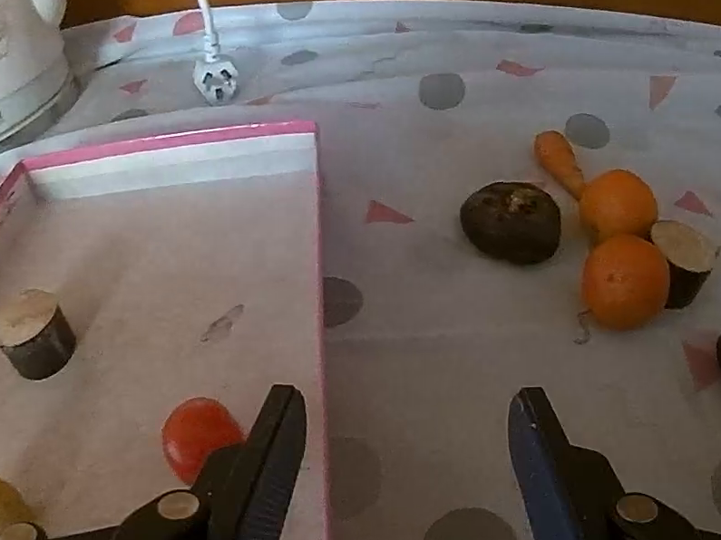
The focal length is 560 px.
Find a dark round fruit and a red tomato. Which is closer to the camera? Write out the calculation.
Dark round fruit: at (511, 219), depth ≈ 25.0 cm
Red tomato: at (199, 423), depth ≈ 15.9 cm
Compare the depths: 15.9 < 25.0
Answer: red tomato
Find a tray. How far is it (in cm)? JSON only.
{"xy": [174, 252], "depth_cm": 25.3}
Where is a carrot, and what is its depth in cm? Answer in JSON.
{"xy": [552, 149], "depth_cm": 31.1}
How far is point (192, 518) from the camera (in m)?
0.072
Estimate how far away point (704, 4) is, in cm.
47.2
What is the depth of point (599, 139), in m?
0.345
